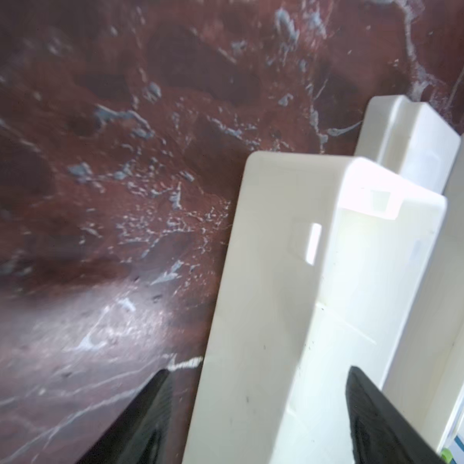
Q: The lid seen at 309,280: how far in front of the fingers, along the direction the hand points (centimetres)? Just the number.
A: 1.3
Q: Is the lid seen at 309,280 to the gripper's left or to its right?
A: right
